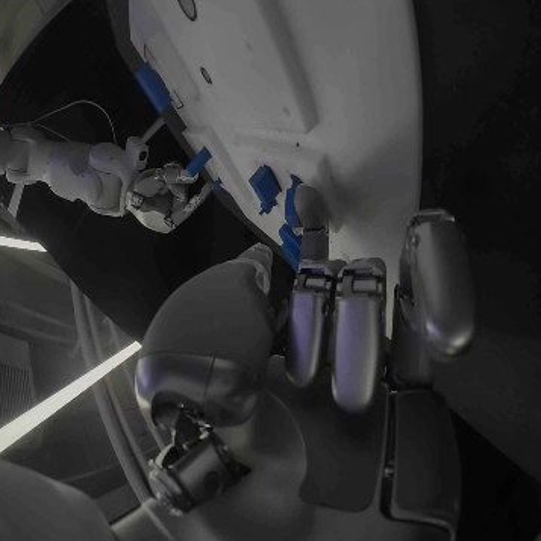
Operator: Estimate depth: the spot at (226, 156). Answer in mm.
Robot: 236 millimetres
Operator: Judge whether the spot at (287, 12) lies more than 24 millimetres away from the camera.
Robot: yep
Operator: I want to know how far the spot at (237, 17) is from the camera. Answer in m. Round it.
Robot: 0.06 metres
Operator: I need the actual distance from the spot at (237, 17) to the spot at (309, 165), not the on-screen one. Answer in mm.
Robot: 70 millimetres
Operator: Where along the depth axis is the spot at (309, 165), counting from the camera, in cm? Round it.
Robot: 10 centimetres
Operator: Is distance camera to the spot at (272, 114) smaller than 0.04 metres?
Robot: nope
